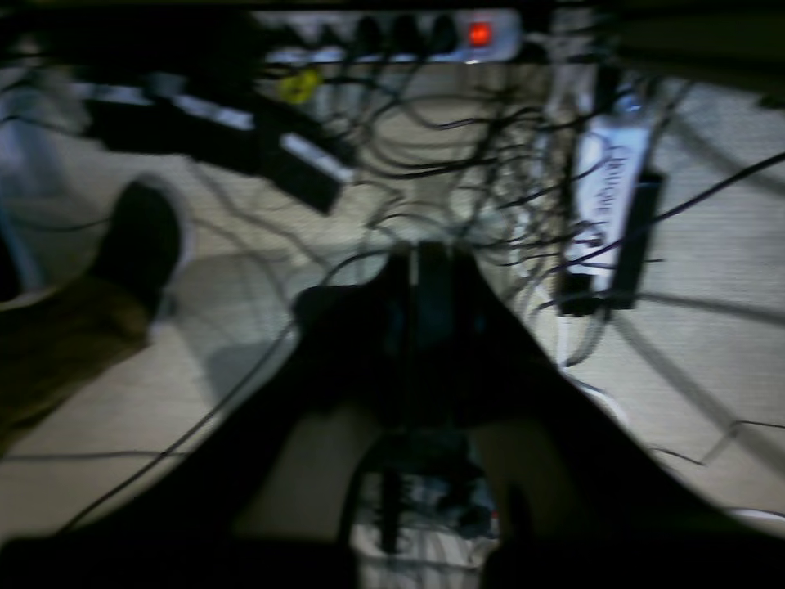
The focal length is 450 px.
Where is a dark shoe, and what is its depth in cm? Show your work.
Pixel: (144, 252)
Edge pixels: (120, 285), (175, 190)
Apparent size = sqrt((175 - 120)**2 + (285 - 190)**2) = 110 px
Real size ~ 17.3 cm
Distance = focal length * real size / apparent size = 450 * 17.3 / 110 = 70.8 cm
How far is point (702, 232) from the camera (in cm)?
71.3
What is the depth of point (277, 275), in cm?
78.7
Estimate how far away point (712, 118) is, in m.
0.623
